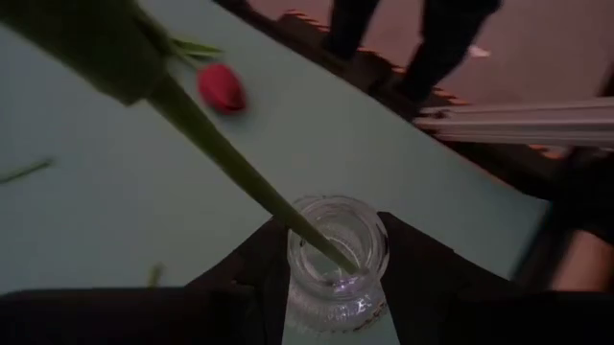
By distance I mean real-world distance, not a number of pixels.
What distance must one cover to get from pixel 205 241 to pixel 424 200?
0.536 ft

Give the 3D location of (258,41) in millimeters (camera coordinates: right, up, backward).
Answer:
(-48, 126, -291)

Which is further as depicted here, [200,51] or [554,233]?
[200,51]

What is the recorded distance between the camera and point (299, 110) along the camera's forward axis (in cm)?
26.3

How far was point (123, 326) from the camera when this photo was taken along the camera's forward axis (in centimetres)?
3.5

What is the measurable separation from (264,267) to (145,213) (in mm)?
202

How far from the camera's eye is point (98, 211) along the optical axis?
0.234m

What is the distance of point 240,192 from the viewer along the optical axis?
0.782ft

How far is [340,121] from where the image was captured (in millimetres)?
258

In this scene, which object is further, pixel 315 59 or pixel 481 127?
pixel 315 59

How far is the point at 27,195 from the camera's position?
0.788 ft

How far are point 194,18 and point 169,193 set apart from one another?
18.1 cm

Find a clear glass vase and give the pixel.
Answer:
(338, 260)

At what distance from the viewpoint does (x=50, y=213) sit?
23.4 cm

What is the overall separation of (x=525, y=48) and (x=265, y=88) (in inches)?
39.49

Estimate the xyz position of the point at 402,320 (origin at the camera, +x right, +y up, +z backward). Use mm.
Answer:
(25, -39, -83)

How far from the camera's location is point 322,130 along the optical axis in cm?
25.5
